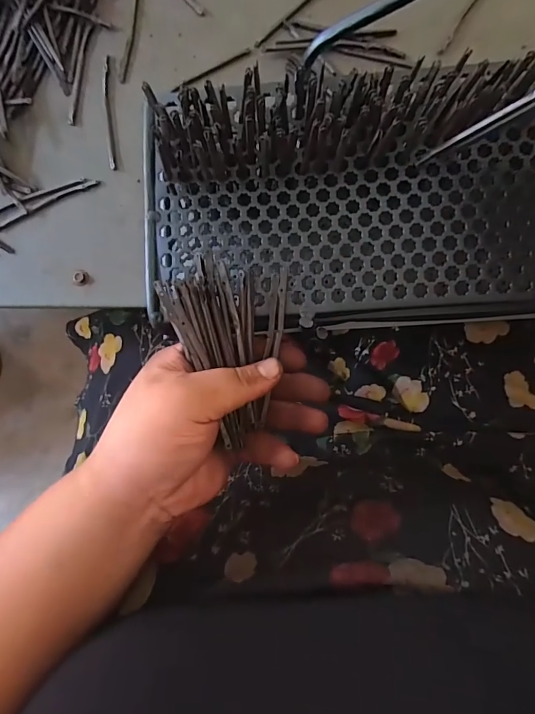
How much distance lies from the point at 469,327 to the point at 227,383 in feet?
0.797

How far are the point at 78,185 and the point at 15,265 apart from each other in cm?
8.7

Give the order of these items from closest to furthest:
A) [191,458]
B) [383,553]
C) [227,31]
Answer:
[191,458], [383,553], [227,31]

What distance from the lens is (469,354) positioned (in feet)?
1.123

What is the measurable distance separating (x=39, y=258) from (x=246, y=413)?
242mm

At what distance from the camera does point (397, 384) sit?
1.223 ft

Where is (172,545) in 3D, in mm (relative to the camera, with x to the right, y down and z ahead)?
(-64, 126, 270)

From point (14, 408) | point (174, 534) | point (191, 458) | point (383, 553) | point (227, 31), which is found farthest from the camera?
point (14, 408)

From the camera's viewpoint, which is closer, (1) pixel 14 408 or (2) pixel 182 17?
(2) pixel 182 17

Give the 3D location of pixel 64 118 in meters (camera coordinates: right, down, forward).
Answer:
(-0.173, -0.203, 0.344)

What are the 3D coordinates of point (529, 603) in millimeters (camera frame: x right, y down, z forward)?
(144, 135, 222)

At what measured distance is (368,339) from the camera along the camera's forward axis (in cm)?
40.7

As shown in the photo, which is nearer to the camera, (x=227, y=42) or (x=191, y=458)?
(x=191, y=458)

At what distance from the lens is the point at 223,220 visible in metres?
0.243

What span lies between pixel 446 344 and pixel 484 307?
0.061m

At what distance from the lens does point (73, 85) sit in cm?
34.4

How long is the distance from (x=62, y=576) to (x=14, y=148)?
13.34 inches

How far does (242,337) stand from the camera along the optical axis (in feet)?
0.786

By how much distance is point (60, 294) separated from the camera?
0.345m

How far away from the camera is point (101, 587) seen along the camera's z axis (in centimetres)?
22.2

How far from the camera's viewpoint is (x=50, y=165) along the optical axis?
13.65 inches

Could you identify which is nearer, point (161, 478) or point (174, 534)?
point (161, 478)

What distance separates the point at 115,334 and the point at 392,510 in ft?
0.977
